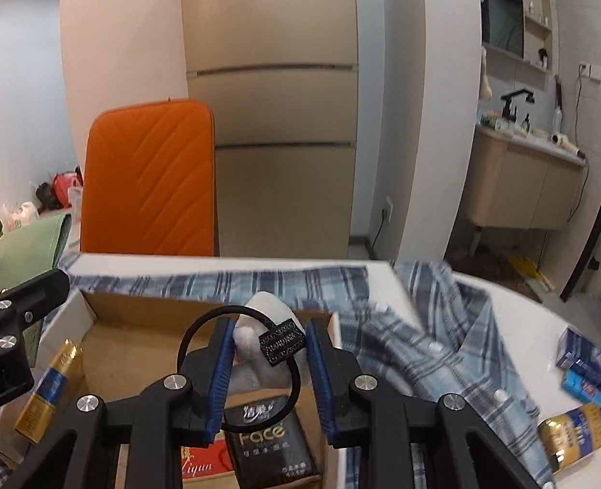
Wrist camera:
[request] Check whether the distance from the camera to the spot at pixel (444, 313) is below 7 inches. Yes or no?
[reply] no
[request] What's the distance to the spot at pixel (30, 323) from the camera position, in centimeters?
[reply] 8.2 centimeters, roughly.
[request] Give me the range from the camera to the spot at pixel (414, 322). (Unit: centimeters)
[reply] It's about 27.4 centimeters away.
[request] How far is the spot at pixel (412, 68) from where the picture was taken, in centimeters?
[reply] Roughly 90.0 centimeters.
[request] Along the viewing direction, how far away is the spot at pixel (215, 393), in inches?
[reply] That's 2.8 inches.
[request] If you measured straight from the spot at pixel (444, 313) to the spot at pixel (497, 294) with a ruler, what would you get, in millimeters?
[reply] Around 107 millimeters, point to point.
